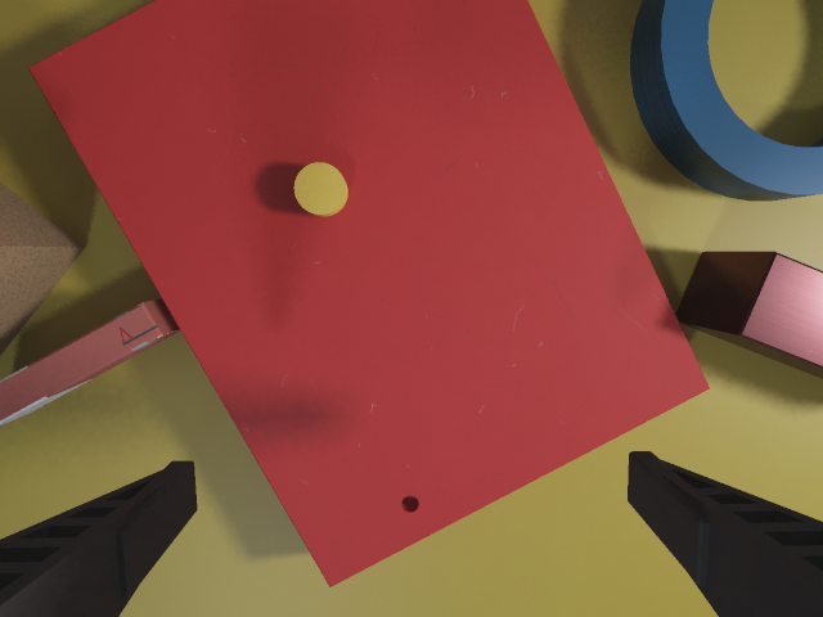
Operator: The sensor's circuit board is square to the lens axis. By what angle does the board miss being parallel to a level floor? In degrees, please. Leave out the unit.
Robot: 6
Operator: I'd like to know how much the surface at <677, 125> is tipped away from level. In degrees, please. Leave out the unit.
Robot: 89
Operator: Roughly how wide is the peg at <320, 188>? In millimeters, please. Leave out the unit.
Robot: 16
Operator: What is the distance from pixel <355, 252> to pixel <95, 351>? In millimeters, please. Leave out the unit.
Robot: 91
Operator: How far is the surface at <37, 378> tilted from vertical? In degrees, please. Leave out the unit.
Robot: 90
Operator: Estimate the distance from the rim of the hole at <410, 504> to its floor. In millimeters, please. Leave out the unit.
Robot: 5
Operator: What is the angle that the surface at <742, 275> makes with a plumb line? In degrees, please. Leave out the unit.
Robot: 0
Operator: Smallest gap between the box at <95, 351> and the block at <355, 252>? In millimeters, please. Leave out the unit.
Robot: 4
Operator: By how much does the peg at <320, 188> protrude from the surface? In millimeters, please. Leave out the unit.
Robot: 10
